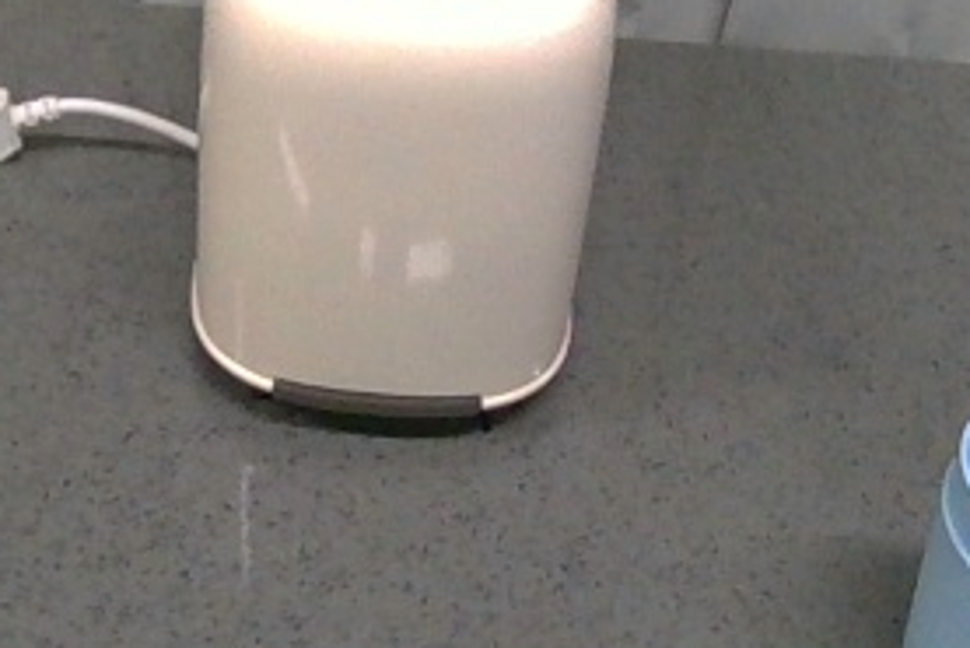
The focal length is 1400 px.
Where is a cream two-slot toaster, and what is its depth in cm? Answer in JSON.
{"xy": [400, 124], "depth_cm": 41.9}
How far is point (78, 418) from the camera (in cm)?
48.9
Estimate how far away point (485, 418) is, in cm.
49.9
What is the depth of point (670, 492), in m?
0.476
